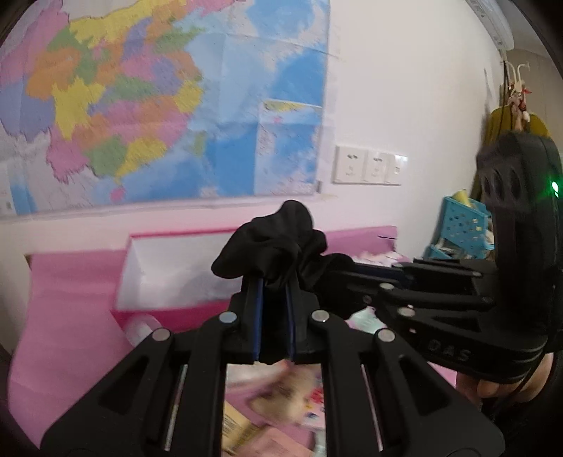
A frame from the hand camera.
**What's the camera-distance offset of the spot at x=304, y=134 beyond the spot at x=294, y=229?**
The spot at x=304, y=134 is farther from the camera than the spot at x=294, y=229 by 0.246m.

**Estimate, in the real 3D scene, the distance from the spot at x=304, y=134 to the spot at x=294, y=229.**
The actual distance between the spot at x=304, y=134 and the spot at x=294, y=229 is close to 0.307m.

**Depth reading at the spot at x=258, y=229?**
In camera coordinates, the spot at x=258, y=229 has a depth of 0.136m.

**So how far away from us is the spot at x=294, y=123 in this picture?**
The depth at the spot at x=294, y=123 is 0.385m.

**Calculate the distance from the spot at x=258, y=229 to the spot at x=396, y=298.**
The spot at x=258, y=229 and the spot at x=396, y=298 sit about 0.095m from each other.

